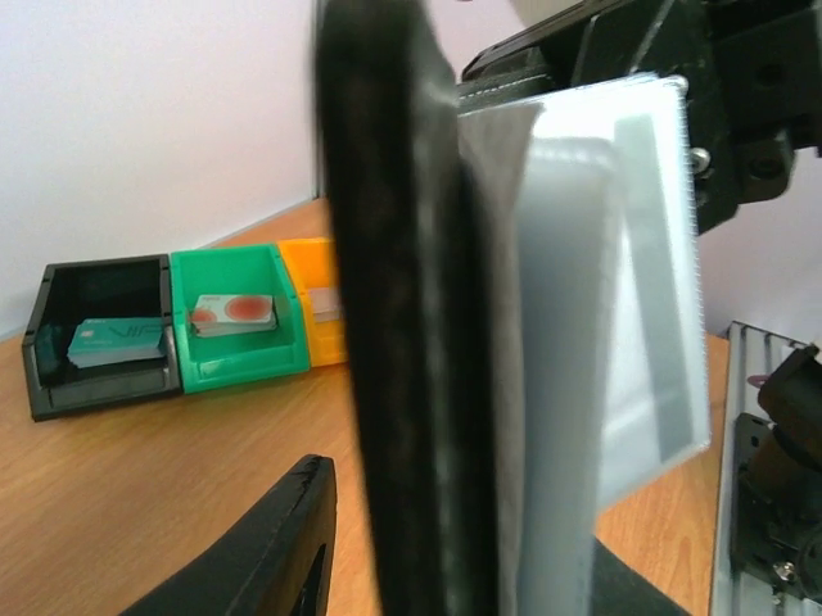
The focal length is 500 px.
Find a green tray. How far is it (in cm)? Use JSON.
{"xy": [249, 270], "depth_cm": 60.9}
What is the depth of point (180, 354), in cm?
47.4
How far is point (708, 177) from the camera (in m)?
0.135
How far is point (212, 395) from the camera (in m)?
0.504
